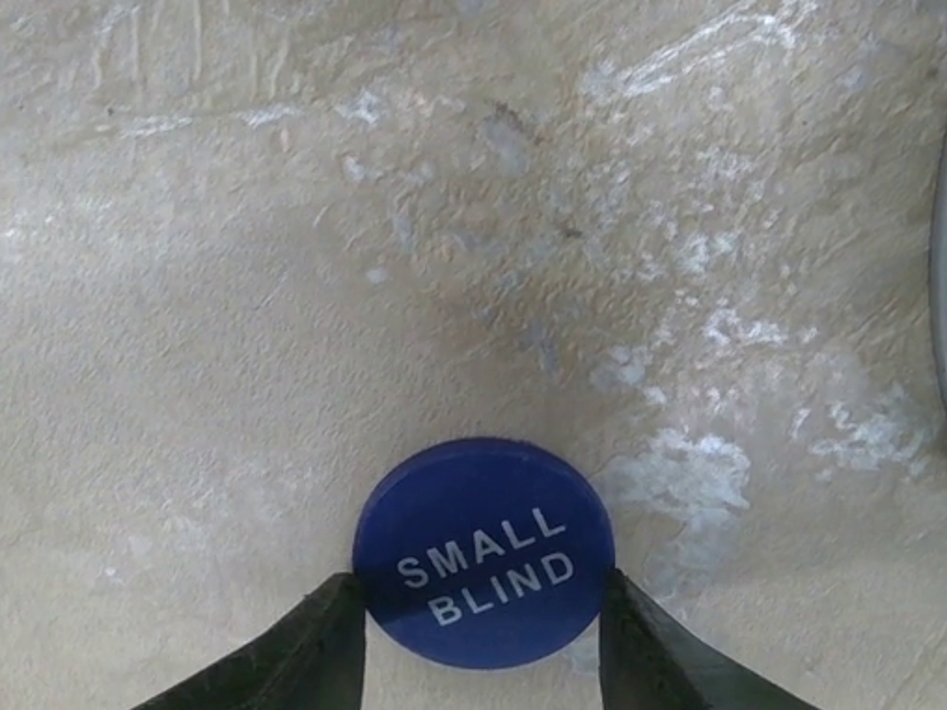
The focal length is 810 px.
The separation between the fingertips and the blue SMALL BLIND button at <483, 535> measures 0.6 in.
